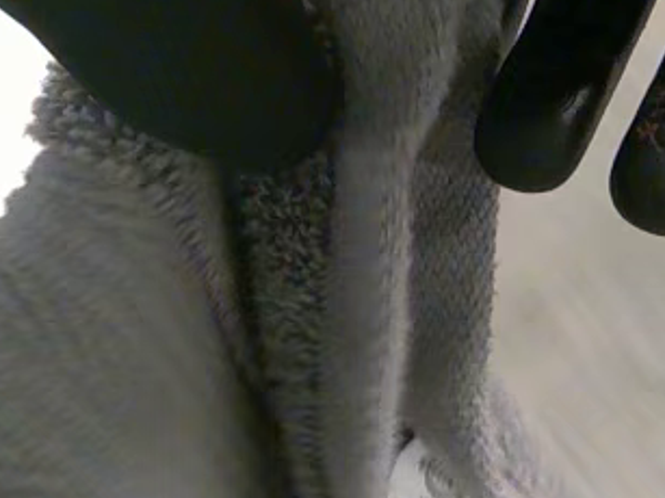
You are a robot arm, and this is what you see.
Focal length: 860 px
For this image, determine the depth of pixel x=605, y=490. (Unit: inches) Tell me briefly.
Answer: The camera is separated from pixel x=605, y=490 by 22.6 in.
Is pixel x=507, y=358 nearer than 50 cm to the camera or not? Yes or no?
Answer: No
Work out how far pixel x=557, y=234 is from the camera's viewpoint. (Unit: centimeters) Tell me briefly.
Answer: Pixel x=557, y=234 appears at a camera distance of 62.1 cm.
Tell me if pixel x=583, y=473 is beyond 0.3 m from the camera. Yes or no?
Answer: Yes
